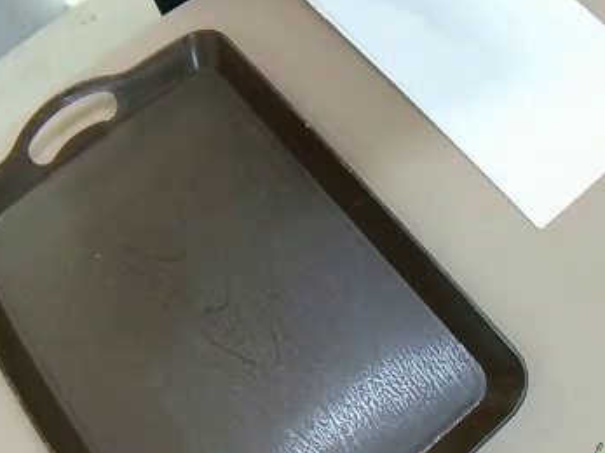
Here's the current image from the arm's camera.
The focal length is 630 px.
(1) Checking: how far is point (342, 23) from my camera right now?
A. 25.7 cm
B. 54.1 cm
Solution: B
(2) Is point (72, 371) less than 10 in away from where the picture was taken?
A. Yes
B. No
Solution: B
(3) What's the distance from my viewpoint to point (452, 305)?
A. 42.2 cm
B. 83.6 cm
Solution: A
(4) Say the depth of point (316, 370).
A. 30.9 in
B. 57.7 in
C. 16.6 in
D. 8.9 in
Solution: C
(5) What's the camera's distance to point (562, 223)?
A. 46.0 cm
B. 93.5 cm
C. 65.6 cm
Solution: A
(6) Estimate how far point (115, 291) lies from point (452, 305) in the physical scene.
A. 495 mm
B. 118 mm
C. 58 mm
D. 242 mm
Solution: D
